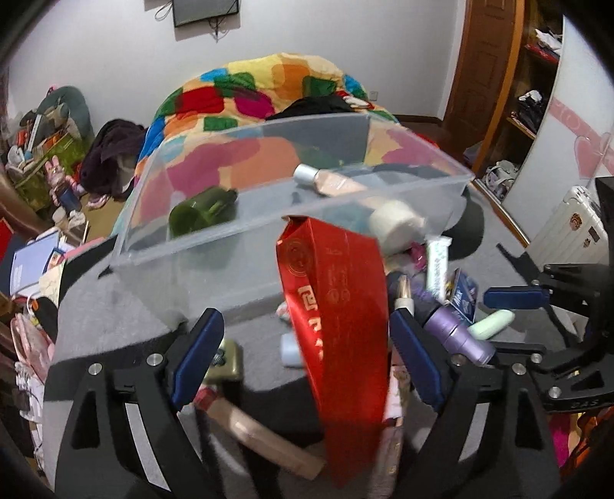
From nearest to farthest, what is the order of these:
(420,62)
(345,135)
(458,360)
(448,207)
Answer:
(458,360) → (448,207) → (345,135) → (420,62)

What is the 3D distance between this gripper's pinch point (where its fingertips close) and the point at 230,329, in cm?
5.9

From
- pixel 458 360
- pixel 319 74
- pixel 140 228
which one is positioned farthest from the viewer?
pixel 319 74

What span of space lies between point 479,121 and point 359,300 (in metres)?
2.288

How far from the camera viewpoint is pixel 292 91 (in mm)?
687

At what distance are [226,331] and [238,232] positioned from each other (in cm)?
7.6

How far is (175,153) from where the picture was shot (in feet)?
0.657

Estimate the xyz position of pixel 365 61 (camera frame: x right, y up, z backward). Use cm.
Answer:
(45.0, 144.6, -136.4)

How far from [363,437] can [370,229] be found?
12.8 cm

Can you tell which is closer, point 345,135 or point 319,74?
point 345,135

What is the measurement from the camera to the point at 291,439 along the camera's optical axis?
9.9 centimetres

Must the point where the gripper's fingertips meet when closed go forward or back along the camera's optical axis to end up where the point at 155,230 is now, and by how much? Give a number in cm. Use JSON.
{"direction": "forward", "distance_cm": 2.5}

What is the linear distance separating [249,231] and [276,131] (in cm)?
16.2

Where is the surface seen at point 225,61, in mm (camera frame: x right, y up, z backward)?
(-537, 1214, -1111)

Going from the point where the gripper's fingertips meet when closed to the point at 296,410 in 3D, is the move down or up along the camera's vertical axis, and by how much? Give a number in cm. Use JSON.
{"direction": "down", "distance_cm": 5.8}

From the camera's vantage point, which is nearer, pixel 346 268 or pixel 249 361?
pixel 346 268

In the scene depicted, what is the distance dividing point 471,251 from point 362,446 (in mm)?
203

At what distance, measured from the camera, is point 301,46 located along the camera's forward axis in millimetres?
1176

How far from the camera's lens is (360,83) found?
1532mm

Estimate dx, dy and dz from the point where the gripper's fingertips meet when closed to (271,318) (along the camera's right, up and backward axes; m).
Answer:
(-0.024, -0.013, -0.024)

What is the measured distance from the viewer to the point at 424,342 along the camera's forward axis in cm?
7.6

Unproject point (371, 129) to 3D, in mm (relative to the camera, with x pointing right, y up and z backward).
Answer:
(80, 147, -259)

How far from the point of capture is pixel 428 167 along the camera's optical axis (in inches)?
7.82

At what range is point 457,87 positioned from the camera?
1.478m

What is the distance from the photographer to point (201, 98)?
22.44 inches

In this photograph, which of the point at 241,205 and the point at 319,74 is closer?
the point at 241,205

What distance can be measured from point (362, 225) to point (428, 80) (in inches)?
93.53
